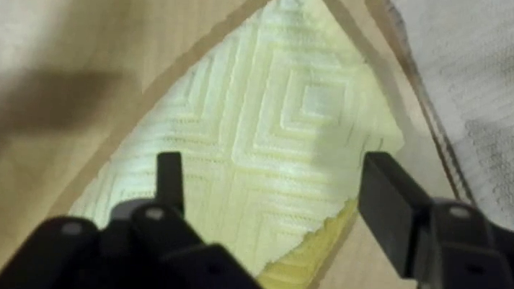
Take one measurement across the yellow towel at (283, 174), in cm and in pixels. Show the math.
True size: about 12.7 cm
Opposite edges: (174, 86), (346, 225)
Size in the image = sqrt((346 - 174)^2 + (225 - 86)^2) = 221 px
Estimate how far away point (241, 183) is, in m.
0.273
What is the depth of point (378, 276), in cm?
32.6
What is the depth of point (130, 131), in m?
0.325
